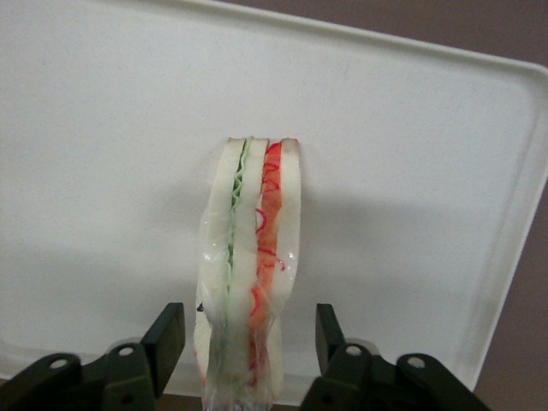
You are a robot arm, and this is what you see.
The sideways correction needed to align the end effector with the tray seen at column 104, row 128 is 9.6 cm left.
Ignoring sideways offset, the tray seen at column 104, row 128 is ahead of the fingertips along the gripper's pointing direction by 6.2 cm.
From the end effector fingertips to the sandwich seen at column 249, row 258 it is 3.1 cm.
